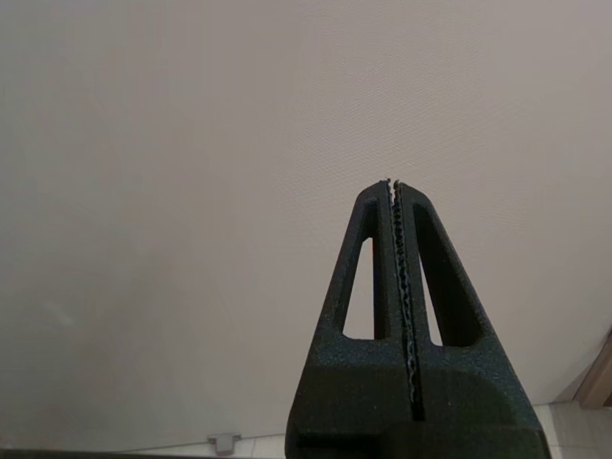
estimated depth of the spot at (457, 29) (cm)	35.1
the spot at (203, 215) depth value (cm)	47.2
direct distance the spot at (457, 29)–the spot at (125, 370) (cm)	58.3
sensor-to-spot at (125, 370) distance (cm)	66.1
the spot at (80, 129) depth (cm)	40.8
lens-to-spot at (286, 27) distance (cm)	35.1
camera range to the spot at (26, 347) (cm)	61.7
